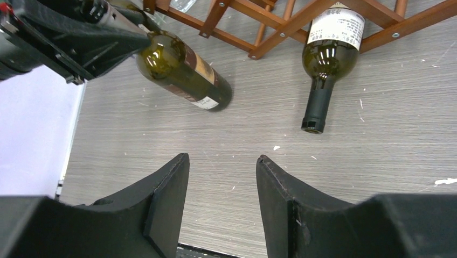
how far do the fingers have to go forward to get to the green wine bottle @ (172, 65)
7.7in along the approach axis.

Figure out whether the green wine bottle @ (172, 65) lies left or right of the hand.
Left.

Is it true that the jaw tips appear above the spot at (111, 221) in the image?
Yes.

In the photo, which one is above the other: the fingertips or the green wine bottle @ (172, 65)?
In the photo, the green wine bottle @ (172, 65) is above the fingertips.

